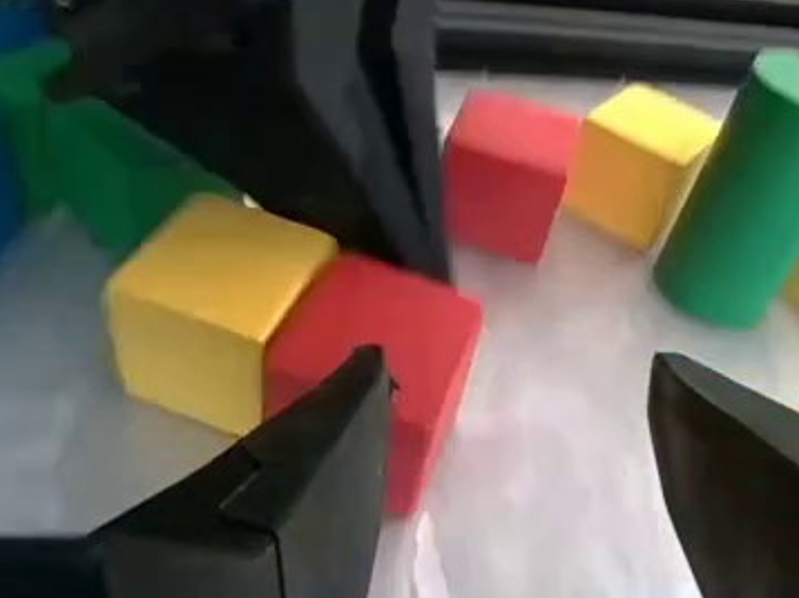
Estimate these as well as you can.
**If this photo were rotated 90 degrees clockwise, would the upright green cylinder at x=768, y=181 be above or below the red cube at x=405, y=317?**
below

**After turning this image a quarter turn counterclockwise, is the yellow cube at x=213, y=304 above or below the red cube at x=405, y=317?**
below

**From the camera's own point of view, is the yellow cube at x=213, y=304 toward its right or left?**
left

**Sorting by position in the frame with the highest in the image listed first, which of the upright green cylinder at x=768, y=181 or the yellow cube at x=213, y=304 comes first?**
the upright green cylinder

